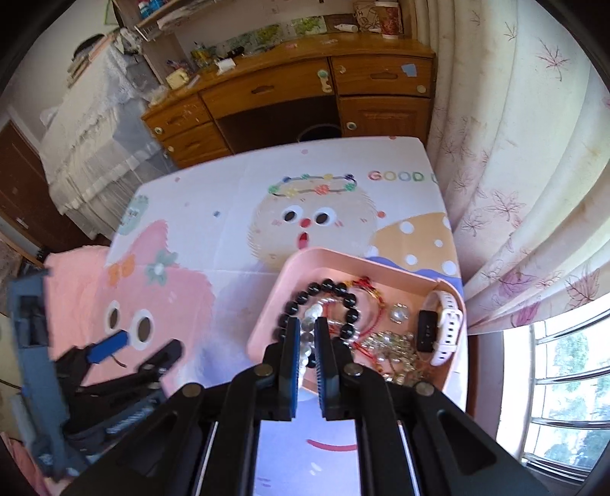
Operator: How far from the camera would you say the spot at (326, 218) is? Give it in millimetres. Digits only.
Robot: 299
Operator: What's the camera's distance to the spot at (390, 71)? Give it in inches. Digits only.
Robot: 20.5
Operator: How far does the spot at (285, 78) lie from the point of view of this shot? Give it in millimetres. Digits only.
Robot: 600
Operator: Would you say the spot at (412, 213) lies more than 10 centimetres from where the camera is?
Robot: Yes
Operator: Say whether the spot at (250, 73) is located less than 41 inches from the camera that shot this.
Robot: Yes
